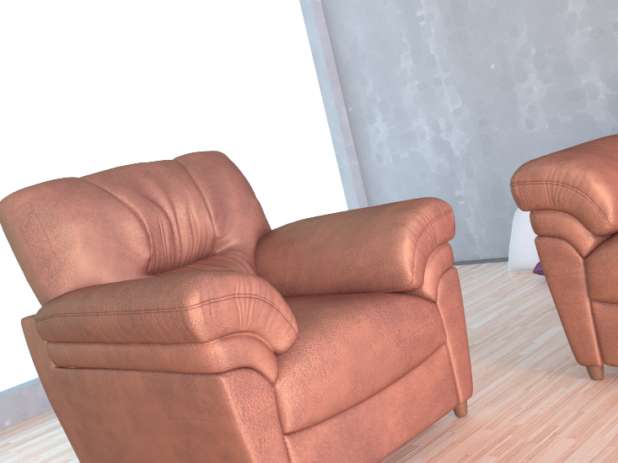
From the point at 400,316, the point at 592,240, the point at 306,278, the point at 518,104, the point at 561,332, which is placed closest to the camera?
the point at 400,316

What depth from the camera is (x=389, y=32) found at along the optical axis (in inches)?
176

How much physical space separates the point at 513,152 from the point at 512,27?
0.65m

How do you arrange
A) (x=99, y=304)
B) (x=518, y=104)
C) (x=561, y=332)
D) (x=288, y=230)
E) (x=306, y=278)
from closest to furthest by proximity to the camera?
1. (x=99, y=304)
2. (x=306, y=278)
3. (x=288, y=230)
4. (x=561, y=332)
5. (x=518, y=104)

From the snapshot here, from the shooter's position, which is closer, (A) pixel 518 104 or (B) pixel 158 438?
(B) pixel 158 438

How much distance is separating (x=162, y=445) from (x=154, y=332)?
0.36 metres

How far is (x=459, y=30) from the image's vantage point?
13.6 feet

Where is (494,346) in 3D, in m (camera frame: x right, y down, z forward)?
(0.67, 0.41, 2.69)

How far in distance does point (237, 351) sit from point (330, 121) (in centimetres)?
345

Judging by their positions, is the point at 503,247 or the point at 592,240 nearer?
the point at 592,240

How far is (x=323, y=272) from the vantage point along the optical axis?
7.04 feet

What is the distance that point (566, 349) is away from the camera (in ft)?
8.11

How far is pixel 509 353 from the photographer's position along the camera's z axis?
101 inches

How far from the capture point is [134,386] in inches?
68.8

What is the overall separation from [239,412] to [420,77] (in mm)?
3226

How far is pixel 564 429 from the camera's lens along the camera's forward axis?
186cm

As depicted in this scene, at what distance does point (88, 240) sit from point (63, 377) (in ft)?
1.24

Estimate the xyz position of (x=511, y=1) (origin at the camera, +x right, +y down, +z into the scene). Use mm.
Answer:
(1039, -1184, 3888)

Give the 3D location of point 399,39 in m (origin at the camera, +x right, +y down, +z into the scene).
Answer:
(0.53, -1.12, 4.42)

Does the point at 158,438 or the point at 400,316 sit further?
the point at 400,316

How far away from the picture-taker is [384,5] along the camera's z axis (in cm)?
444

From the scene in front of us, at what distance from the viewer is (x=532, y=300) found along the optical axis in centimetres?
321

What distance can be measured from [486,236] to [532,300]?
3.66 feet
